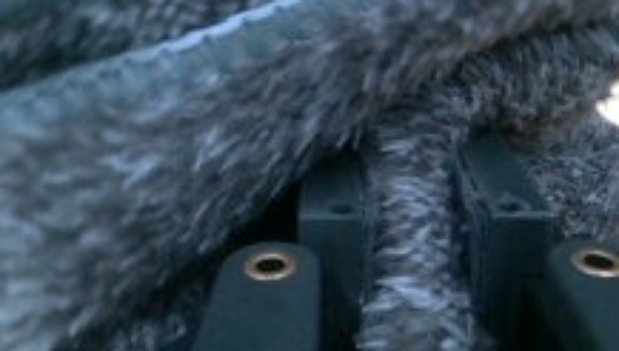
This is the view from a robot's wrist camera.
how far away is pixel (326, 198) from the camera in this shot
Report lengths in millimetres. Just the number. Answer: 79
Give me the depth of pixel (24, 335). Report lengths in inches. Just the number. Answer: 3.3
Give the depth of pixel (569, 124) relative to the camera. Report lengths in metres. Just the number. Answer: 0.102
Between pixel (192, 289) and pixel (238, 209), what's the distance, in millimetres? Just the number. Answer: 14
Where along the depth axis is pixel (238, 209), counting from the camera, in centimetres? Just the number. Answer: 8.4
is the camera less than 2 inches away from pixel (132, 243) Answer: no
